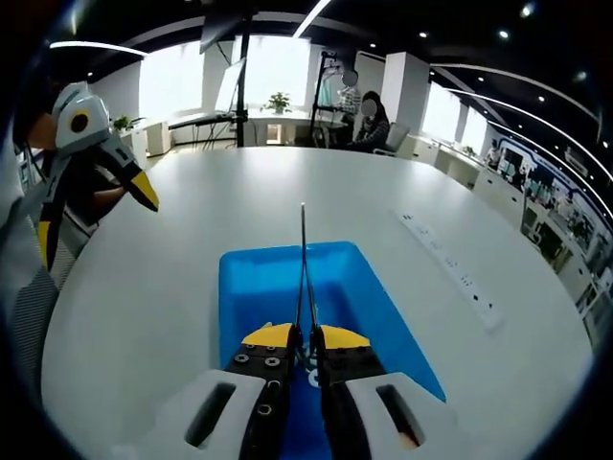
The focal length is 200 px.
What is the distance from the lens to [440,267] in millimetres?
246

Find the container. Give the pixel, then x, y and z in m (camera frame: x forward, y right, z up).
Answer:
(260,298), at (0.182, -0.045, -0.061)

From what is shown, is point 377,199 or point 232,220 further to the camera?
point 377,199

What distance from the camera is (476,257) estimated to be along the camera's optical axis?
0.276 metres

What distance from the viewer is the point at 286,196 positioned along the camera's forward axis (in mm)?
361

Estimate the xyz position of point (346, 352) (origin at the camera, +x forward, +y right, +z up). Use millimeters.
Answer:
(76, 17, -51)

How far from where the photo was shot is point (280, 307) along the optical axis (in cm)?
18.0

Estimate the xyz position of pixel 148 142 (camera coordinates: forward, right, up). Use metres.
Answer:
(2.718, -3.061, 1.785)

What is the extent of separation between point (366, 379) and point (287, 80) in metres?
4.403

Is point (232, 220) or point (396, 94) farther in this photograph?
point (396, 94)

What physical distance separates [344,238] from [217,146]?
3.876 meters

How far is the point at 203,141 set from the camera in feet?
11.677

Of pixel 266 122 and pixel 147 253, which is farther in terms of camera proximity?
pixel 266 122

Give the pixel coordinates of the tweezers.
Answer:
[304, 269]

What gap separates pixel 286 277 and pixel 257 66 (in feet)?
14.286

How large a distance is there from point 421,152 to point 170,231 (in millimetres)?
3378

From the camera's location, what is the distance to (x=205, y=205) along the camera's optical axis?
1.025 feet

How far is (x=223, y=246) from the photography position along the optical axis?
0.781ft

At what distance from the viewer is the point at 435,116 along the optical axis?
354.3 centimetres
